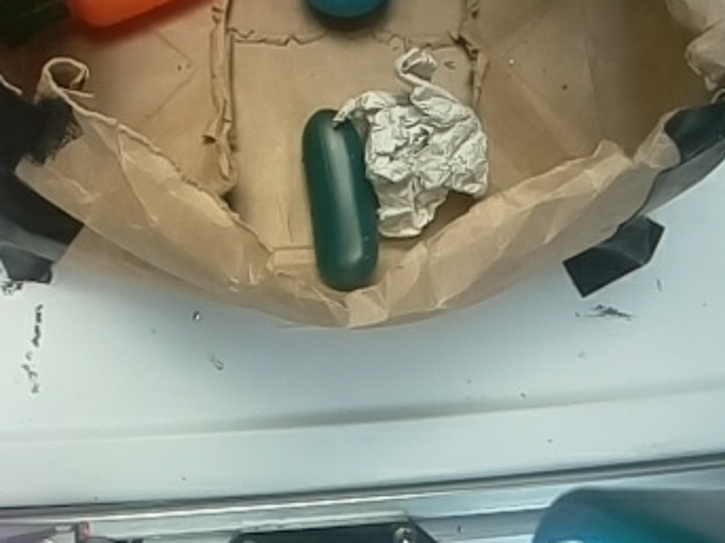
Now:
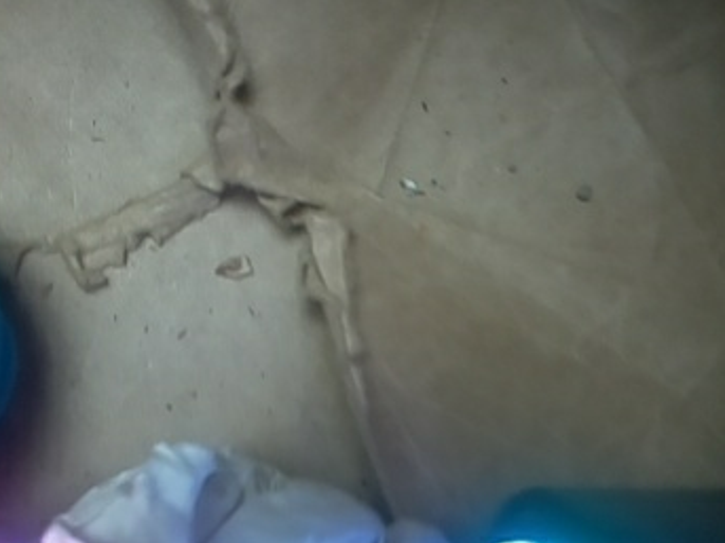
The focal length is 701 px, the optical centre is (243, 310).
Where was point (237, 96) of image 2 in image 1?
[473, 14]
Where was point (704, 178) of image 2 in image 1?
[603, 94]
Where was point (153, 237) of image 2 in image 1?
[430, 46]
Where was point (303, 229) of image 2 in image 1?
[474, 59]
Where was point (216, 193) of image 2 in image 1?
[454, 40]
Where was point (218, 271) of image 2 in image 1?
[446, 61]
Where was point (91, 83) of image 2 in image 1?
out of view
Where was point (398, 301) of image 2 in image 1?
[493, 90]
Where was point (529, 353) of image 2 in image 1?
[526, 120]
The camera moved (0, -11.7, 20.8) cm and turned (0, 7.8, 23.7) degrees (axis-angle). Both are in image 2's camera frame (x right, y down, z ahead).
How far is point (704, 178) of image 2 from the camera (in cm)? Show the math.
Same point in image 1: (603, 94)
Lens distortion: too large to triangulate
Depth ≈ 9.1 cm
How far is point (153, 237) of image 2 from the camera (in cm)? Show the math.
Same point in image 1: (430, 46)
Lens distortion: small
Corrected for the turn = (430, 46) rotated by (0, -7.8, -23.7) degrees = (215, 17)
Disparity in y = 17 − 237 = -220 px
Pixels from centre = 17 − 310 = -293 px
Depth = (focal length × move down − pixels from centre × move ahead) / disparity = (701 × (-11.7) − (-293) × 20.8) / (-220) = (-8201.7 − (-6094.4)) / (-220) = -2107.3 / (-220) = 9.6 cm
